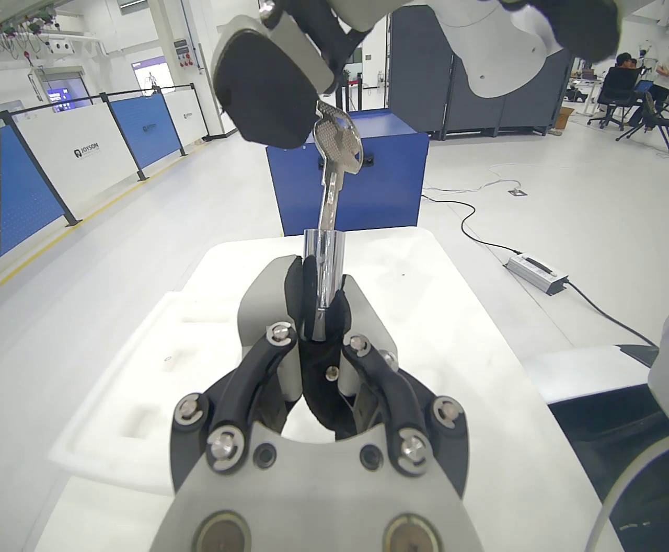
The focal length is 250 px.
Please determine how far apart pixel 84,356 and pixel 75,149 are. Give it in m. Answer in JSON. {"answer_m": 2.93}
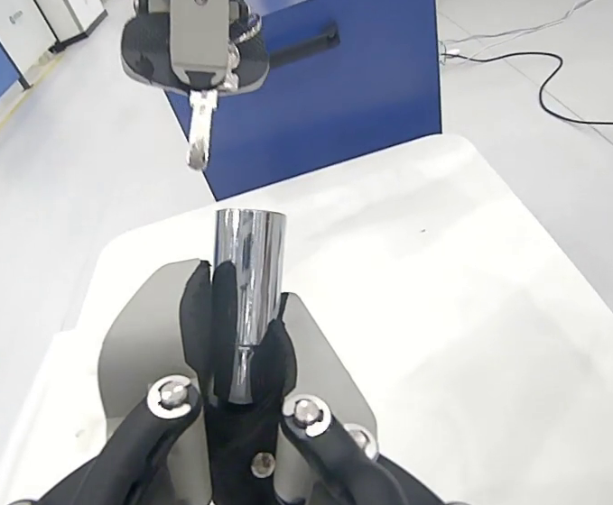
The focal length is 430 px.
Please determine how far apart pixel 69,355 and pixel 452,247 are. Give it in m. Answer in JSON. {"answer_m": 0.48}
